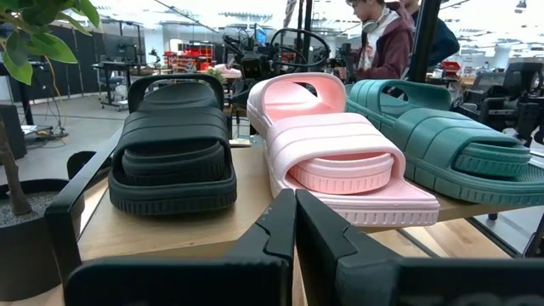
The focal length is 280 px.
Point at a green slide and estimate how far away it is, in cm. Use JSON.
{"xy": [467, 161], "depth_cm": 23.0}
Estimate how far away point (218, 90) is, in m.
0.293
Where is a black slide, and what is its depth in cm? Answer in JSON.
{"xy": [172, 177], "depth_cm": 18.1}
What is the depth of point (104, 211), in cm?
19.5
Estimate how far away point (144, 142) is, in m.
0.202
